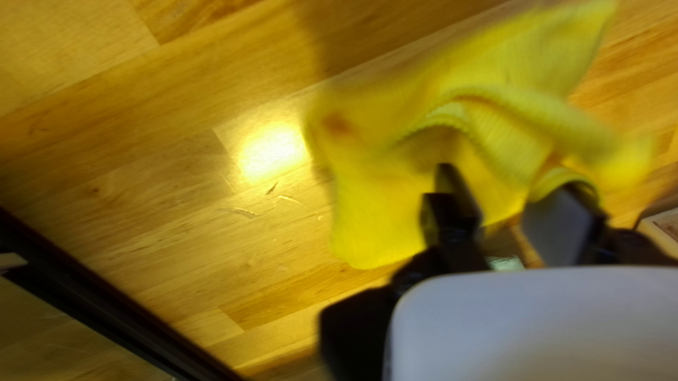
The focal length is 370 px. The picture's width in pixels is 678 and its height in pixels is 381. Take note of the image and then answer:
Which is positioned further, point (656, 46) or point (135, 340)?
point (135, 340)

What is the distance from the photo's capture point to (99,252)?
23.1 centimetres

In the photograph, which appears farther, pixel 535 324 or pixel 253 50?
pixel 253 50

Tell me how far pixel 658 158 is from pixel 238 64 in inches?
13.55

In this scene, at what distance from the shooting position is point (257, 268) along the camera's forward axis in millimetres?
277

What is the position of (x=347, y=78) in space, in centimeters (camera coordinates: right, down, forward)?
(0.5, -6.3, 20.1)

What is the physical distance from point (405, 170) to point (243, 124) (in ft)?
0.316

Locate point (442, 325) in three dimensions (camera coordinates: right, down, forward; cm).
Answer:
(1.9, 2.4, 6.8)

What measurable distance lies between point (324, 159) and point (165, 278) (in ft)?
0.462

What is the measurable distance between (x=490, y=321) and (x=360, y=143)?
6.13 inches

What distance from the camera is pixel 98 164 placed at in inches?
7.74

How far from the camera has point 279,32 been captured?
178 mm

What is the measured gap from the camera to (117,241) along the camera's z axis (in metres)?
0.230

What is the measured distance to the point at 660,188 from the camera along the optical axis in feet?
1.112

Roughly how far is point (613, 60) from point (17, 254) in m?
0.374

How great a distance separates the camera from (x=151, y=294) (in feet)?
0.871

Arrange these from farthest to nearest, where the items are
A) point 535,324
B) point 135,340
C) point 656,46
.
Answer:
1. point 135,340
2. point 656,46
3. point 535,324

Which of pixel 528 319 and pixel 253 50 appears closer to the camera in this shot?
pixel 528 319

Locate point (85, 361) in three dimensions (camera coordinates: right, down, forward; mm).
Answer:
(-199, 130, 293)

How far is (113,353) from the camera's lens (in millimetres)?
296

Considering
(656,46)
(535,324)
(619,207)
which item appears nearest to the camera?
(535,324)

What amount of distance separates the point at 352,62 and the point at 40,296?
23.5cm

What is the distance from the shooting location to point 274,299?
0.999 ft
